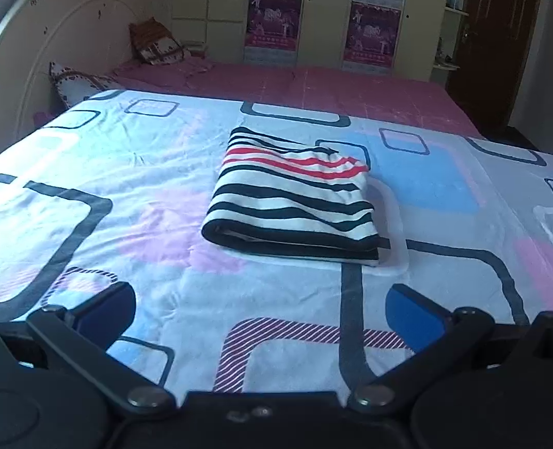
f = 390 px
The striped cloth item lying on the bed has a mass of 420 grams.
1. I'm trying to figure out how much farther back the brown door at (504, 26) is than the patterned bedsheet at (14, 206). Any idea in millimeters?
Roughly 2355 mm
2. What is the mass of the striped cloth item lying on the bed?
The striped cloth item has a mass of 420 grams.
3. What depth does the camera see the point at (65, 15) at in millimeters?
Roughly 1188 mm
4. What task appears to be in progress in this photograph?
A two-fingered gripper appears to be folding or handling a striped cloth item on a bed.
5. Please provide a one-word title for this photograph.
Folding
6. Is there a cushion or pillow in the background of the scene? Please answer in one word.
Yes
